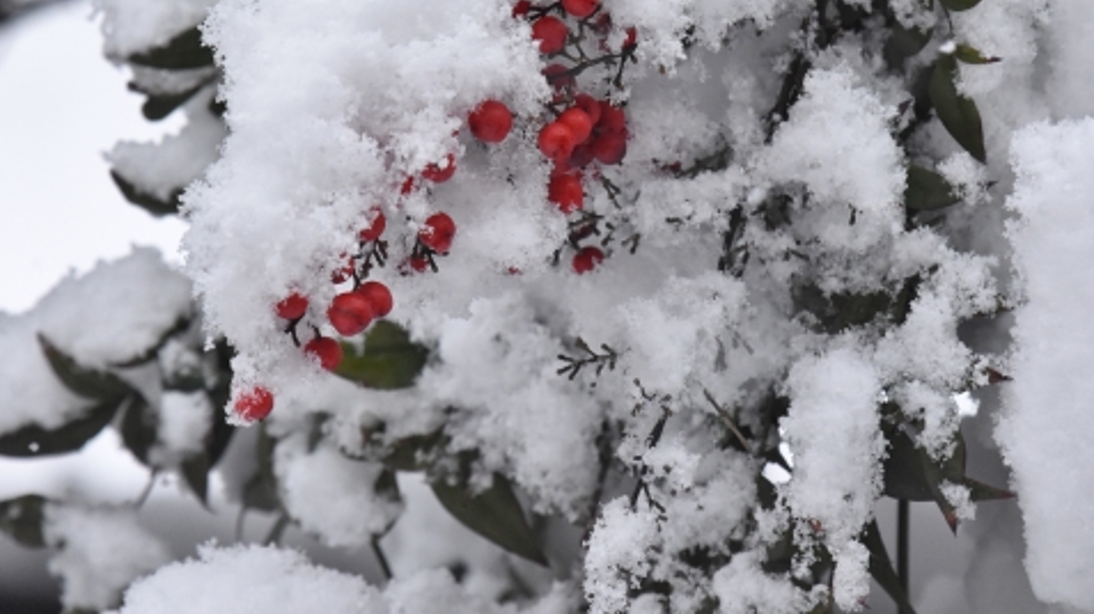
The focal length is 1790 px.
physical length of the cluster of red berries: 8 centimeters
